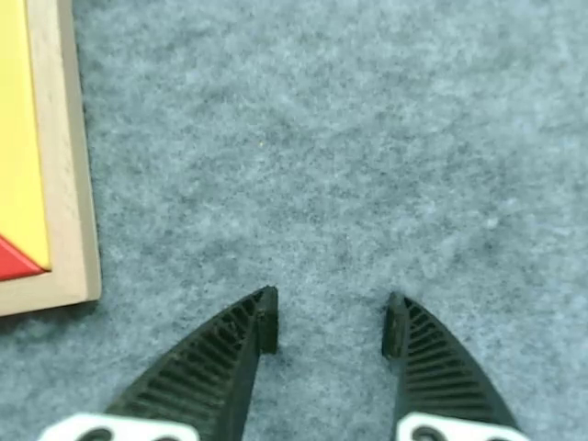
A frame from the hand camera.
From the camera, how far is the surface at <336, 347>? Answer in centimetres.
The estimated depth of the surface at <336, 347> from the camera is 12 cm.
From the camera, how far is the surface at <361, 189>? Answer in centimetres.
The estimated depth of the surface at <361, 189> from the camera is 12 cm.
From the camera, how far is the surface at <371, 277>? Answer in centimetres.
The estimated depth of the surface at <371, 277> from the camera is 12 cm.
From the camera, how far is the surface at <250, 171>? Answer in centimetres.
The estimated depth of the surface at <250, 171> from the camera is 13 cm.
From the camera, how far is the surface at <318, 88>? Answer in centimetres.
The estimated depth of the surface at <318, 88> from the camera is 13 cm.
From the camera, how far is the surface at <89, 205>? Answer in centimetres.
The estimated depth of the surface at <89, 205> from the camera is 12 cm.
